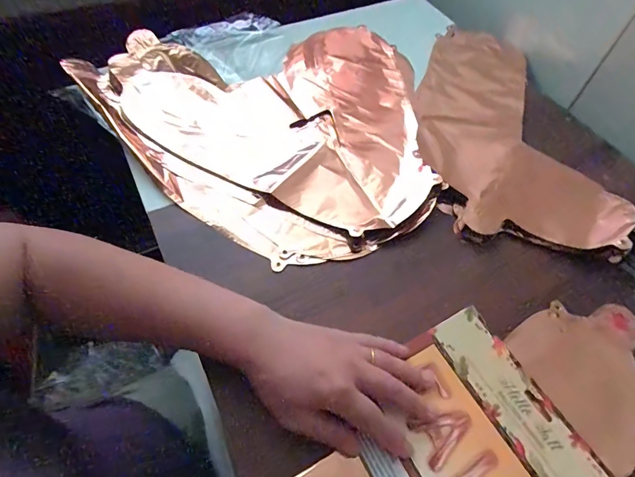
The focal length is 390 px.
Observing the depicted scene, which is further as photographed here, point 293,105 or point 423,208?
point 293,105

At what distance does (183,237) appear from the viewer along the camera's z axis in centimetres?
40.0

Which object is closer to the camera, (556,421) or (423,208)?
(556,421)

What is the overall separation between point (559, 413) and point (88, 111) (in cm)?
55.2

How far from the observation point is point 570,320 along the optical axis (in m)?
0.368

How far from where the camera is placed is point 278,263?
386 mm

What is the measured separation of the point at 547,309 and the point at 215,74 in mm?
490

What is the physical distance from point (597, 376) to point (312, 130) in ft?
1.304

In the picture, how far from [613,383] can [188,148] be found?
49.0 cm

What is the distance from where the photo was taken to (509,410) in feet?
1.052

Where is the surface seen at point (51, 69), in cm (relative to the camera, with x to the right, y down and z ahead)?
(-30.7, -19.5, 44.4)

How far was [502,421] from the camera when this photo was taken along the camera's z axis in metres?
0.316

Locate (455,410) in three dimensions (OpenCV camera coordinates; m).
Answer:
(0.115, 0.143, 0.320)

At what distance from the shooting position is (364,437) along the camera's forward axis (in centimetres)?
29.4

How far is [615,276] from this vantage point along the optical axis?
388mm

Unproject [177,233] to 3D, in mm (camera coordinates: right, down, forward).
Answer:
(-146, -5, 402)

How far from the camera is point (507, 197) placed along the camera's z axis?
43.0 cm

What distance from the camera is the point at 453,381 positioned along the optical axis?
33.3cm

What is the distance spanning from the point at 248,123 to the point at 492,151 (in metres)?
0.302

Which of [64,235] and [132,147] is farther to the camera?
[132,147]

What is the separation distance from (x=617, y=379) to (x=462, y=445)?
155mm

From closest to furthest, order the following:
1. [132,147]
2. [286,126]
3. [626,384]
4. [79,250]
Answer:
[79,250] < [626,384] < [132,147] < [286,126]

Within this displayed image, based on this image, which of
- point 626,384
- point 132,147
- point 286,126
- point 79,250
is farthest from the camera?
point 286,126
